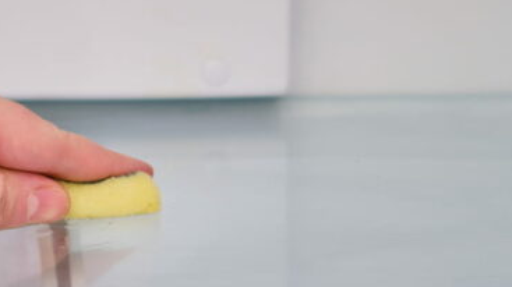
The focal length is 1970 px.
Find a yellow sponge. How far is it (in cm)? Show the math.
Pixel: (113, 197)
Endpoints: (70, 201), (158, 192)
Span in the image = √((158 − 70)² + (201 − 192)²) = 88 px
Physical span ≈ 3.3 cm
Distance = focal length × physical span / span in the image = 1970 × 3.3 / 88 = 73.9 cm
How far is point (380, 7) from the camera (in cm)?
90.3
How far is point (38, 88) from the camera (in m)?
0.857
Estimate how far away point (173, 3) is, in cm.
85.3
